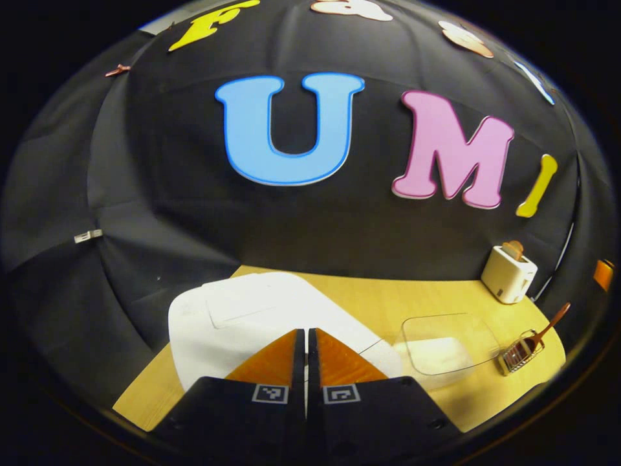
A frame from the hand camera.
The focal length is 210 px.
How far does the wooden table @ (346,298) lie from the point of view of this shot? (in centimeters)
57.3 centimeters.

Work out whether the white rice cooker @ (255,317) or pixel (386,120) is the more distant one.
Pixel (386,120).

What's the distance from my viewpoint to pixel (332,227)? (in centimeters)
54.0 centimeters.

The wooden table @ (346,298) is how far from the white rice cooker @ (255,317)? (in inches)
15.4 inches.

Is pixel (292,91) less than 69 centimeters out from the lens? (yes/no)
Yes.

